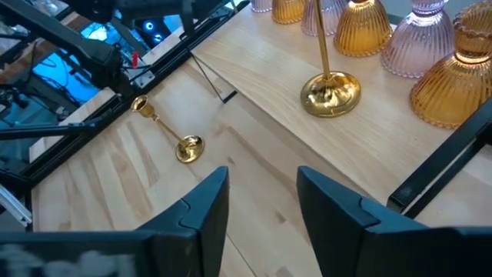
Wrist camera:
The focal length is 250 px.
In the image from the wrist camera, what shift lines the gripper up on the end amber holder located at (451, 91), in cm? Just the number. Positive means right and up. (16.7, 1.8)
Is the gold candlestick located at (190, 146) right of the gripper or left of it? left
How far is the end amber holder located at (451, 91) beyond where the jaws currently end, along the gripper axis, in cm? Just the number. 11.7
